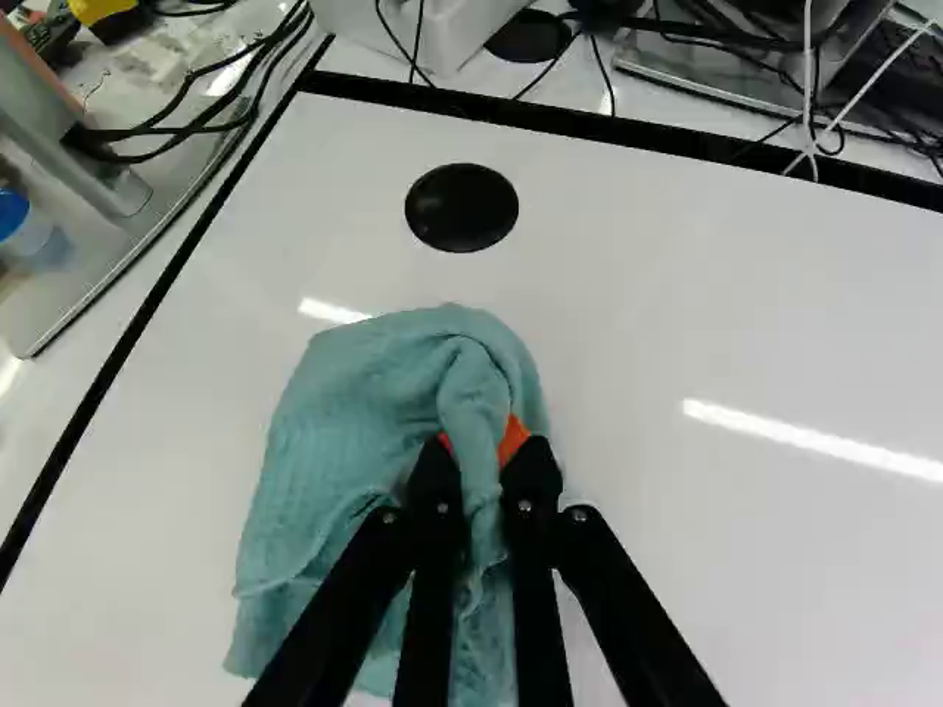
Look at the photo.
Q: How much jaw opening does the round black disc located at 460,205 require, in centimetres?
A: approximately 8.8 centimetres
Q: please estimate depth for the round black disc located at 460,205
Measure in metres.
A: approximately 0.277 metres
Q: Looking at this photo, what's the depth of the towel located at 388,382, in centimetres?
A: approximately 19.6 centimetres
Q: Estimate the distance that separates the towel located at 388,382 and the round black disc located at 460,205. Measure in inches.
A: approximately 6.4 inches
